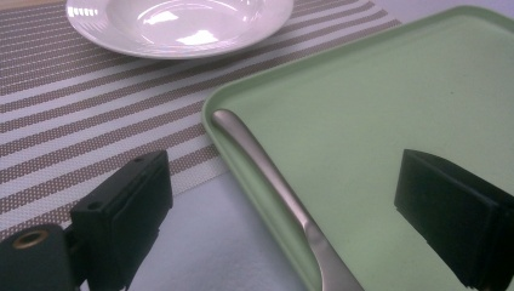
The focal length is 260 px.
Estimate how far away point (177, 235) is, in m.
0.150
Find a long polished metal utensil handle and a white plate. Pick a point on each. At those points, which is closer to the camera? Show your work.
Long polished metal utensil handle: pixel (337, 279), depth ≈ 13.8 cm
White plate: pixel (147, 28), depth ≈ 26.6 cm
Comparison: 13.8 < 26.6
Closer to the camera: long polished metal utensil handle
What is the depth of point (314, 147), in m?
0.191
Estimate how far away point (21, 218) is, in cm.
14.9
